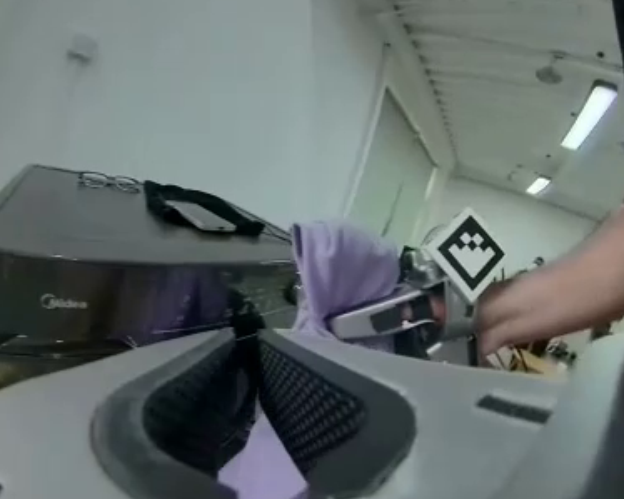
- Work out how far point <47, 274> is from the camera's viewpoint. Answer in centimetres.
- 15.2 cm
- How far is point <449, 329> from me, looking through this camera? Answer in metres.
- 0.238 m
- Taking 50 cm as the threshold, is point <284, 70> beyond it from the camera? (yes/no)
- yes
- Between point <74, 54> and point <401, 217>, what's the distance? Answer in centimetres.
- 431.0 cm
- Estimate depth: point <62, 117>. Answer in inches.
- 18.7 in
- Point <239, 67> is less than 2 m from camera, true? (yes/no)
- yes
